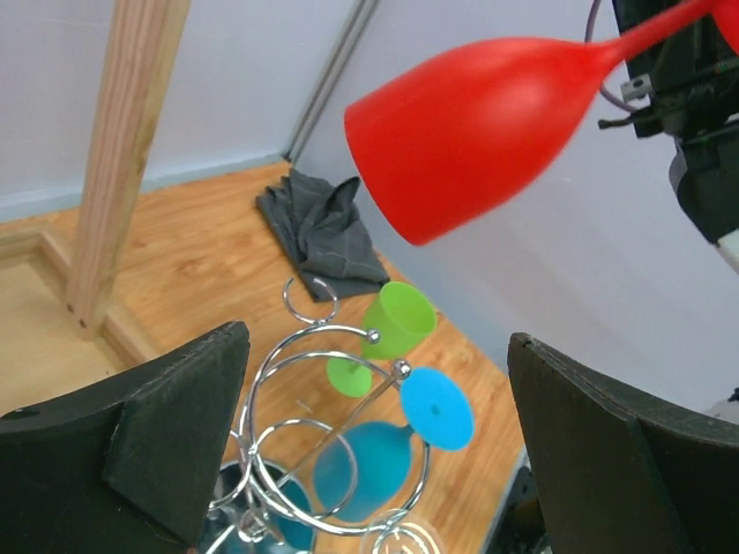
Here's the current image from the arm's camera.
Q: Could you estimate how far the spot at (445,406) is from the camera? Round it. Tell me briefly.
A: About 15 in.
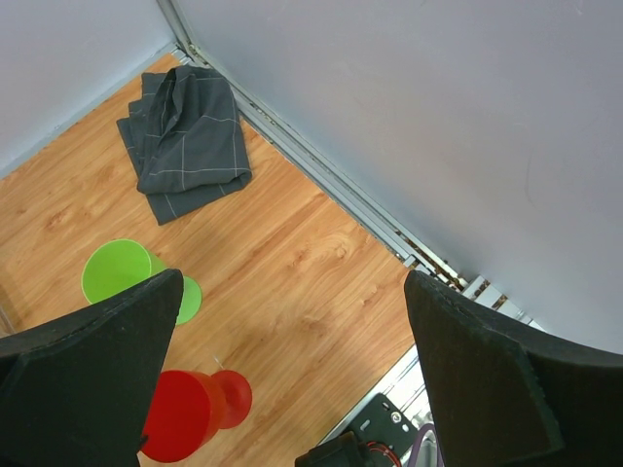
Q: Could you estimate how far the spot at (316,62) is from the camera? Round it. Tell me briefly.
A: About 18 in.
